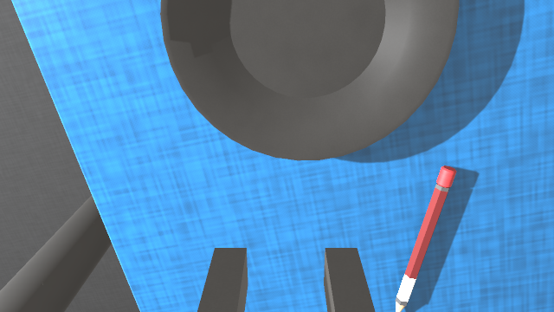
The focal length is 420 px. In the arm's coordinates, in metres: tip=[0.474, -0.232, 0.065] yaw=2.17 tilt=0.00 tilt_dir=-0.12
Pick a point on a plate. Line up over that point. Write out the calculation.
Plate: pixel (307, 68)
Going straight down, the gripper lands at: (285, 155)
Offset right in the picture ≈ 0.013 m
Offset up in the picture ≈ 0.060 m
Picture right, in the arm's axes = (cos(yaw), sin(yaw)) = (cos(2.17), sin(2.17)) = (-0.564, 0.826)
Picture up, in the arm's axes = (-sin(yaw), cos(yaw)) = (-0.826, -0.564)
Move = offset right · picture right + offset up · picture up = 0.013 · (-0.564, 0.826) + 0.060 · (-0.826, -0.564) = (-0.057, -0.023) m
New position = tip + move = (0.474, -0.232) + (-0.057, -0.023) = (0.417, -0.255) m
Length of the move = √((-0.057)² + (-0.023)²) = 0.061 m
Lined up before the move (within 0.02 m)? 0.061 ≥ 0.02, so no
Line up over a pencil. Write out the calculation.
Pencil: pixel (425, 235)
Going straight down, the gripper lands at: (285, 155)
Offset right in the picture ≈ 0.098 m
Offset up in the picture ≈ -0.056 m
Picture right, in the arm's axes = (cos(yaw), sin(yaw)) = (cos(2.17), sin(2.17)) = (-0.564, 0.826)
Picture up, in the arm's axes = (-sin(yaw), cos(yaw)) = (-0.826, -0.564)
Move = offset right · picture right + offset up · picture up = 0.098 · (-0.564, 0.826) + (-0.056) · (-0.826, -0.564) = (-0.009, 0.113) m
New position = tip + move = (0.474, -0.232) + (-0.009, 0.113) = (0.465, -0.119) m
Length of the move = √((-0.009)² + 0.113²) = 0.113 m
Lined up before the move (within 0.02 m)? 0.113 ≥ 0.02, so no
